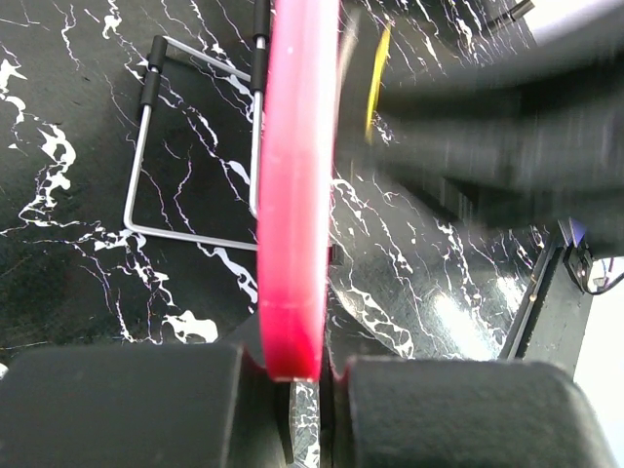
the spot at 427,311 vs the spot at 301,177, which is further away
spot at 427,311
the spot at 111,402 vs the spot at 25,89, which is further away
spot at 25,89
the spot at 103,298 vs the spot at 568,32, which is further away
spot at 103,298
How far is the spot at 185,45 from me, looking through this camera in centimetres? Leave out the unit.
30.1
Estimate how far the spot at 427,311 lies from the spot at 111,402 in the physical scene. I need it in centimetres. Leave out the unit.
40.5
